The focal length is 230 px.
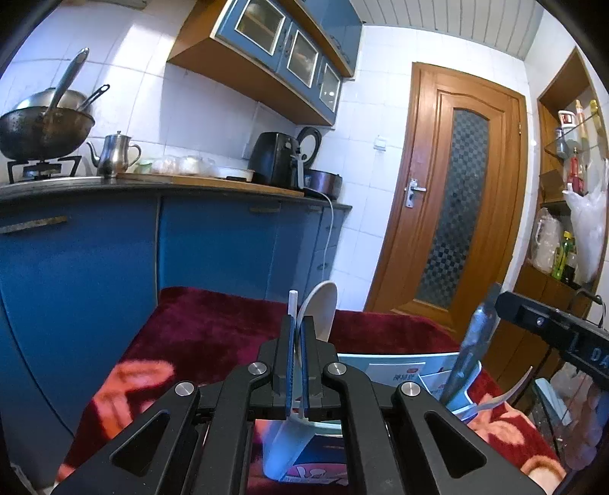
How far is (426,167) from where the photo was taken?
1.185 m

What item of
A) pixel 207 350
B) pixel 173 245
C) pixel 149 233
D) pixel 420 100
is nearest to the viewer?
pixel 207 350

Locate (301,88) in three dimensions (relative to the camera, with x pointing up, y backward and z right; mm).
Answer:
(868, -958, 10)

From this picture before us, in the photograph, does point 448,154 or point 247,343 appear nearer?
point 247,343

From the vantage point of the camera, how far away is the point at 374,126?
1298 millimetres

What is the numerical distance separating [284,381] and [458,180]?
150.8 centimetres

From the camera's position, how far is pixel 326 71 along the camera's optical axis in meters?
1.085

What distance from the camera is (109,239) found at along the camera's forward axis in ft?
1.088

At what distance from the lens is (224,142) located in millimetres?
1066

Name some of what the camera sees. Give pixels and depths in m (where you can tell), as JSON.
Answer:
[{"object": "grey-handled utensil", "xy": [475, 343]}, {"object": "dark red plush cloth", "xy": [212, 327], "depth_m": 0.326}, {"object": "white spoon", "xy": [318, 307], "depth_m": 0.130}, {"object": "light blue box", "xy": [399, 371], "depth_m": 0.168}, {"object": "white utensil", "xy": [502, 396]}]

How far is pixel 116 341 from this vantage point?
1.254 feet

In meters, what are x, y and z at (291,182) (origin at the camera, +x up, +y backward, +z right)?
(0.383, -1.105, -0.037)

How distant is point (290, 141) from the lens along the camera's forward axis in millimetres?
1035

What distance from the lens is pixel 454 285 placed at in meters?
1.236

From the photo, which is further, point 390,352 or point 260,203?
point 260,203

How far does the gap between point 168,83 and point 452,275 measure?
180.6cm

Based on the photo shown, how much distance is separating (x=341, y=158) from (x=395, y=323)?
4.201ft

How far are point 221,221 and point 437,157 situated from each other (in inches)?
50.56
